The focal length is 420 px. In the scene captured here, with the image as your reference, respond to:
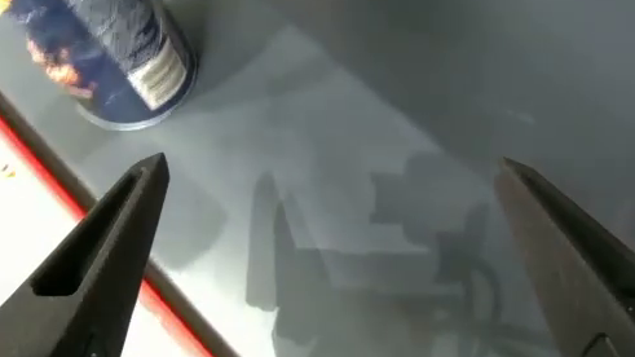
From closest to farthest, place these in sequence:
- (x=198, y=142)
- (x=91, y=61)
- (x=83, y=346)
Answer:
(x=83, y=346) → (x=91, y=61) → (x=198, y=142)

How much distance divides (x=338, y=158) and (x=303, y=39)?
0.240 ft

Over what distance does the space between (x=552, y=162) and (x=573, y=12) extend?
9.5cm

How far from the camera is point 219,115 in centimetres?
22.5

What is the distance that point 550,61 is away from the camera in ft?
0.779

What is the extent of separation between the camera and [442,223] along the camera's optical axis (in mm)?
211

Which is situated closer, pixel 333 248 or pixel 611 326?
pixel 611 326

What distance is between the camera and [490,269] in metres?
0.206

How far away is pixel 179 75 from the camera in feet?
0.700

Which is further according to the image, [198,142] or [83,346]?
[198,142]

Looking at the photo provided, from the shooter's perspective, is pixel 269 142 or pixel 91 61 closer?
pixel 91 61

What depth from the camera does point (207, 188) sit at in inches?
8.41

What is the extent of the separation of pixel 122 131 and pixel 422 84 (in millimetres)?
163

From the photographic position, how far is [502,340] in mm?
197

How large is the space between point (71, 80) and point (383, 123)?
150 millimetres

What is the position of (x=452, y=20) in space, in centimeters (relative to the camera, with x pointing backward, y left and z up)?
(-24.3, -7.7, 9.0)

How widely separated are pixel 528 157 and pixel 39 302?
220 mm

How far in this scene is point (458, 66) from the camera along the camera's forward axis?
0.771ft

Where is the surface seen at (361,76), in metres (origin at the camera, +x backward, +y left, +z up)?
(-0.232, -0.024, 0.055)

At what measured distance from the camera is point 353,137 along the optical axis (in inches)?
8.77

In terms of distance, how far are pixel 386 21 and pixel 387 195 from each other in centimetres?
10.3

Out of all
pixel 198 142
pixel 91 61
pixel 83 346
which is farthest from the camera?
pixel 198 142

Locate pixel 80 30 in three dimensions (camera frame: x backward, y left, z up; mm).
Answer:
(-154, 89, 56)
